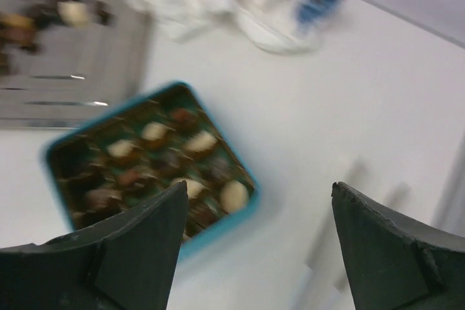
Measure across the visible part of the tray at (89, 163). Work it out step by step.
Actual size ≈ 17.7 cm
Edge pixels: (71, 225), (225, 139)
Size in pixels = sqrt((225 - 71)^2 + (225 - 139)^2) = 176 px
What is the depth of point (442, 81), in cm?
43.7
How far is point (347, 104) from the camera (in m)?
0.410
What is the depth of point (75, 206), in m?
0.286
